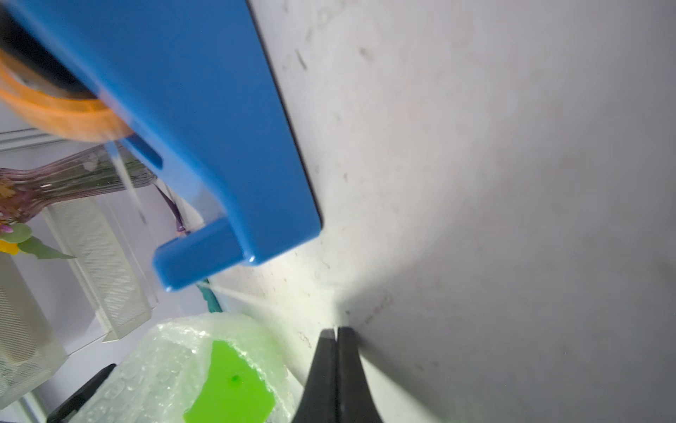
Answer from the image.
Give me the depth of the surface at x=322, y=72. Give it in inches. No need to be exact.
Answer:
About 2 inches.
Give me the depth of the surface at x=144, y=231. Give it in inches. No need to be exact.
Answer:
About 27 inches.
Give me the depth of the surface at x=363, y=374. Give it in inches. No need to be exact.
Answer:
About 3 inches.
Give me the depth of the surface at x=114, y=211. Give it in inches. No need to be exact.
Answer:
About 25 inches.
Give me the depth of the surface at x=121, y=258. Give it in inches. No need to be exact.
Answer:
About 22 inches.
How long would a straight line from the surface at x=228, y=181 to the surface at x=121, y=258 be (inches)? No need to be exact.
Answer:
About 28 inches.
